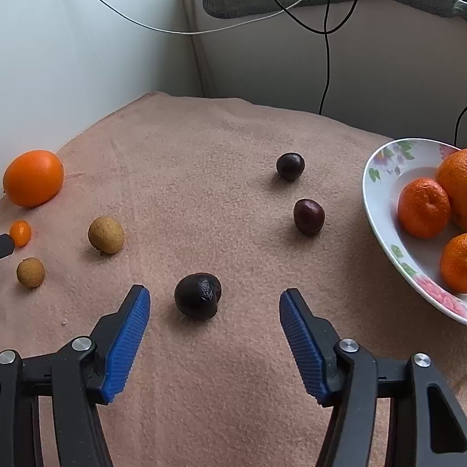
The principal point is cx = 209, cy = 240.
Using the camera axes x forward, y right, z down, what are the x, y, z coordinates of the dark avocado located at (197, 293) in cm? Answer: 14.0, -0.8, 3.7
